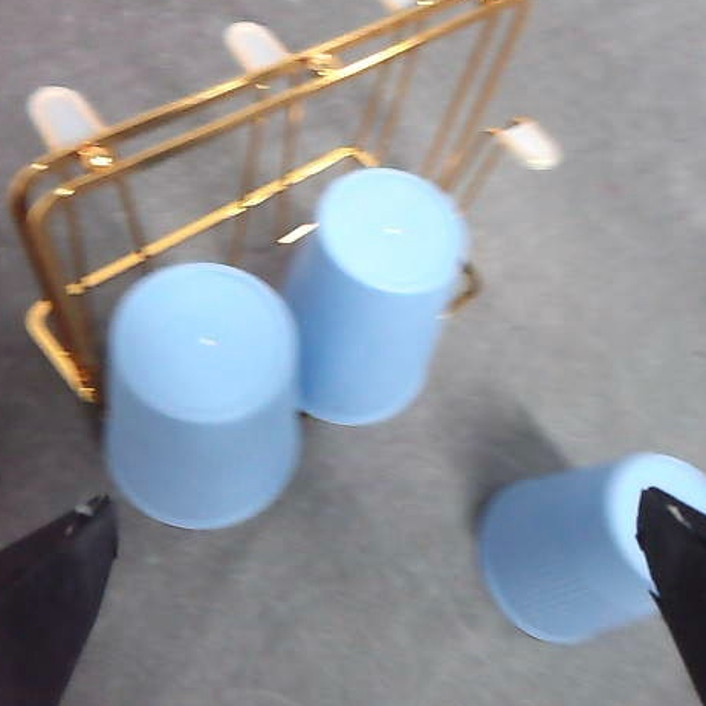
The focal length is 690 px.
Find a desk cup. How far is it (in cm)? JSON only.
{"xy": [590, 552], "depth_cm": 29.0}
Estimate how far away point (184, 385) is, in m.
0.215
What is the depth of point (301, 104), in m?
0.478
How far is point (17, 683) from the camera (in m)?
0.095
